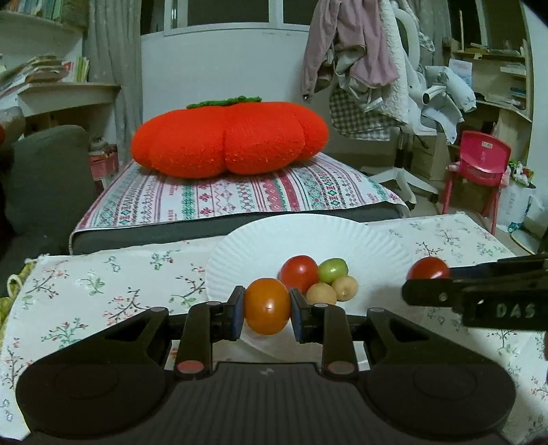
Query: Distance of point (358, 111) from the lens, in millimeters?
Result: 1016 mm from the camera.
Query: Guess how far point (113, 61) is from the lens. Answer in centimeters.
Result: Approximately 113.3 cm.
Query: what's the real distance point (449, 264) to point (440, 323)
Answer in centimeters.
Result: ~12.7 cm
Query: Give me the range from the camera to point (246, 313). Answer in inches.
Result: Point (246, 313) sits about 5.3 in away.
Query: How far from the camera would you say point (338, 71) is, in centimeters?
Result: 88.8 cm from the camera.
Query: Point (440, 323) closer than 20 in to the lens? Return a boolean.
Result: true
